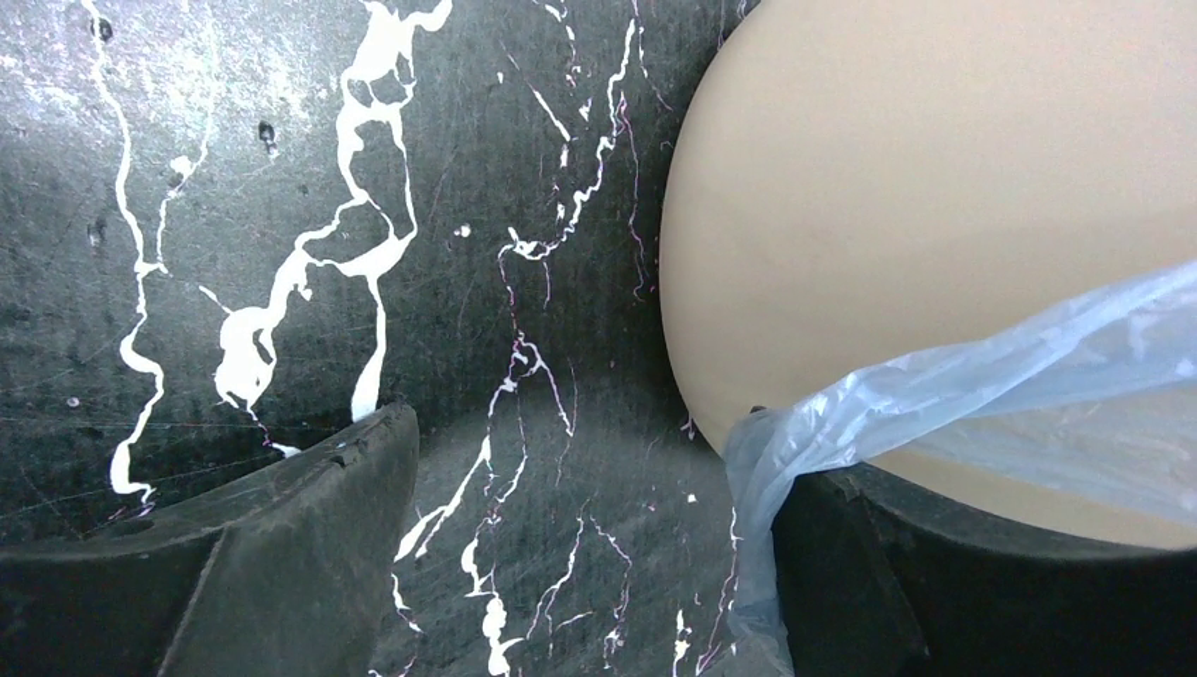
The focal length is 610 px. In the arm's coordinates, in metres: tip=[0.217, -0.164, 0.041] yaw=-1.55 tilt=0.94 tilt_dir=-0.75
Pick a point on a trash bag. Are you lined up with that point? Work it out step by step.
Trash bag: pixel (1094, 444)
Spot straight below the gripper: (502, 387)
Offset right in the picture ≈ 0.059 m
Offset up in the picture ≈ 0.005 m (as if seen from straight overhead; perspective puts the point's pixel below the landing spot)
Picture right, in the arm's axes = (cos(yaw), sin(yaw)) = (cos(-1.55), sin(-1.55)) = (0.021, -1.000)
Picture up, in the arm's axes = (-sin(yaw), cos(yaw)) = (1.000, 0.021)
Move = offset right × picture right + offset up × picture up = 0.059 × (0.021, -1.000) + 0.005 × (1.000, 0.021) = (0.006, -0.059) m
Target = tip + move = (0.217, -0.164) + (0.006, -0.059) = (0.223, -0.223) m
Length of the move = √(0.006² + (-0.059)²) = 0.059 m
Lined up (within 0.02 m)? 0.059 ≥ 0.02, so no
